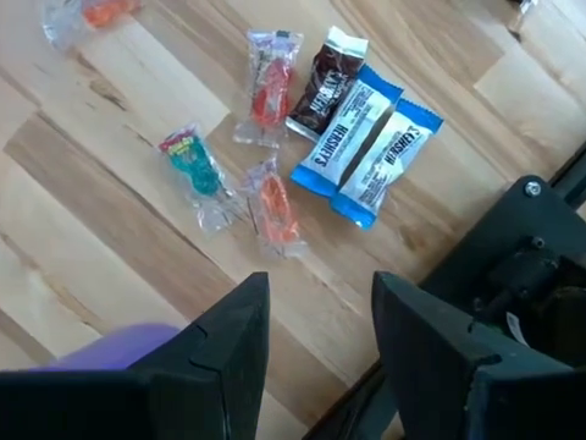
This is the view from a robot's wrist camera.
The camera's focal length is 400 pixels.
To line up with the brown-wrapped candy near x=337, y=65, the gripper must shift right.
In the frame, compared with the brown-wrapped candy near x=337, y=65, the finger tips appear lower.
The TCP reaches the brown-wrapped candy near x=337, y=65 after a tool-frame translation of 0.021 m to the right, 0.059 m up and 0.191 m forward.
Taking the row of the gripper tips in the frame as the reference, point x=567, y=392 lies below it.
